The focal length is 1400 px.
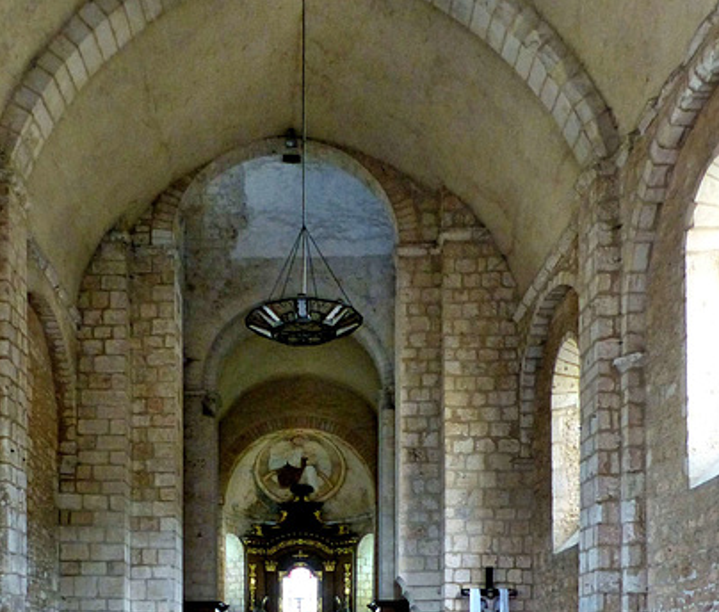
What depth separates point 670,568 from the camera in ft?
39.6

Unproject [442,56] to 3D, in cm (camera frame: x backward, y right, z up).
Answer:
(-1669, 96, 292)

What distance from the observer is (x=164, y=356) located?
1990cm

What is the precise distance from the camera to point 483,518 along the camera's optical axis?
62.1 ft

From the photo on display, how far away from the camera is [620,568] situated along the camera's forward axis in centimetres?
1310

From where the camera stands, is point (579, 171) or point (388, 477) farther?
point (388, 477)

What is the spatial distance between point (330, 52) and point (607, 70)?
195 inches

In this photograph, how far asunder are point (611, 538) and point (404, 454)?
22.5 feet

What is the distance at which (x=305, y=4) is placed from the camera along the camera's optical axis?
16.6 meters

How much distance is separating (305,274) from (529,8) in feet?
26.5

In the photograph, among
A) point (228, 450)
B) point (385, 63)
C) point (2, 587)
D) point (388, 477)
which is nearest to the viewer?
point (2, 587)

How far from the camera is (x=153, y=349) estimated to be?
19.9m

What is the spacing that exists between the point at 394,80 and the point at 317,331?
330 cm

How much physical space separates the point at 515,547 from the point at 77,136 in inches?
314

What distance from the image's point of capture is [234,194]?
74.7 ft

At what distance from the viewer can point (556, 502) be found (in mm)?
17679

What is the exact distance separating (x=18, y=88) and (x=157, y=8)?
179cm

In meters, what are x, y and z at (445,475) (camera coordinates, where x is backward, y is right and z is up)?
(-19.06, 1.17, -2.31)

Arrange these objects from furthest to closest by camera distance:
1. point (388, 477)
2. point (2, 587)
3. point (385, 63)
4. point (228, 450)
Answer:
point (228, 450), point (388, 477), point (385, 63), point (2, 587)

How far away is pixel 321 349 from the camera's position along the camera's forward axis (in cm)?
2808

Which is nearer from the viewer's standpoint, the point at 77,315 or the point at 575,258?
the point at 575,258

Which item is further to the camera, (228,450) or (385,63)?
(228,450)

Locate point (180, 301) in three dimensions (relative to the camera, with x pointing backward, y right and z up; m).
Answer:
(-21.25, -2.72, 0.07)
